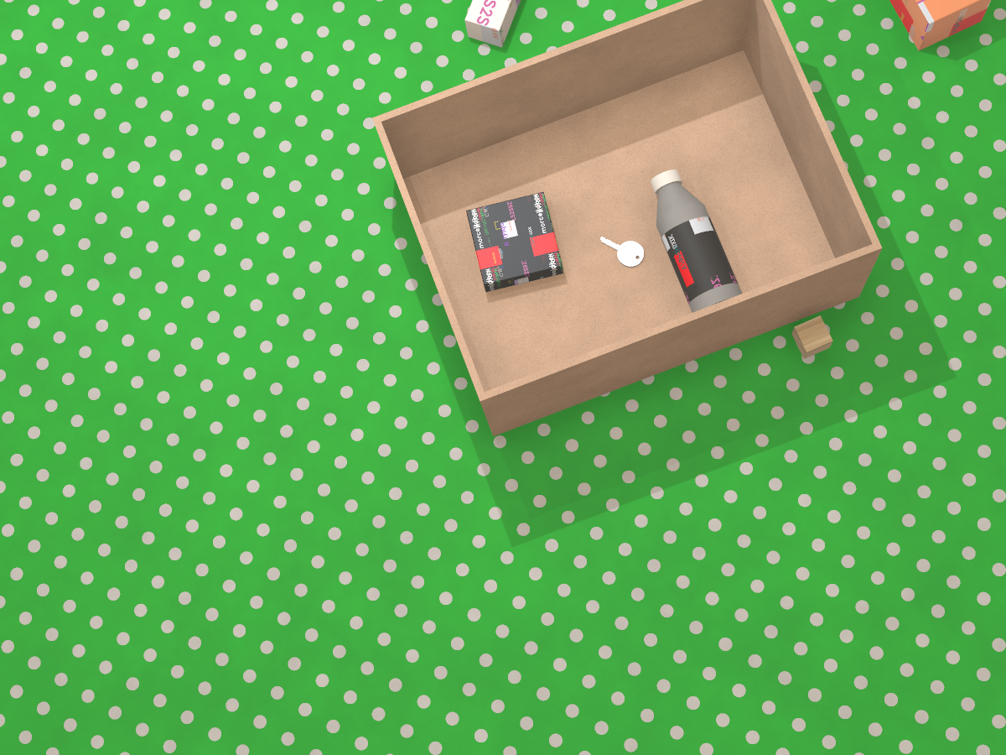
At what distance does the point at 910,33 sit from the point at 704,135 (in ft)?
0.797

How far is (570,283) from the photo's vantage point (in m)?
1.836

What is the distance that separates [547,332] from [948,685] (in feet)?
1.732

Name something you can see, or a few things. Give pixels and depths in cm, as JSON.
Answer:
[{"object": "block", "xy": [811, 337], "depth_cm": 178.0}, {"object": "key", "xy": [627, 252], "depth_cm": 183.6}]

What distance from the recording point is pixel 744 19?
5.910 feet

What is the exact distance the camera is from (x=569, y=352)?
1820 millimetres

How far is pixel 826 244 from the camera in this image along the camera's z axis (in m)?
1.827

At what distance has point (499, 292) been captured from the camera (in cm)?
183.9

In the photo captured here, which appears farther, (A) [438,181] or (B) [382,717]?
(A) [438,181]

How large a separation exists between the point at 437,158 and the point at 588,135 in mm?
162

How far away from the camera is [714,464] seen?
1787 millimetres

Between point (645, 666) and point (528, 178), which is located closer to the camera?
point (645, 666)

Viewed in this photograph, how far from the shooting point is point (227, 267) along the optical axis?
6.129 feet

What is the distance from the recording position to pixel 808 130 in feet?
5.677

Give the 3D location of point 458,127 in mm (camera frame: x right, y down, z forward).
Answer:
(-44, -253, 1795)

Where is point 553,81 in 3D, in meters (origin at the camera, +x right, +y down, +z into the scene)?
(0.051, -0.295, 1.774)

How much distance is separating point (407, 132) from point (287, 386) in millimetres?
292
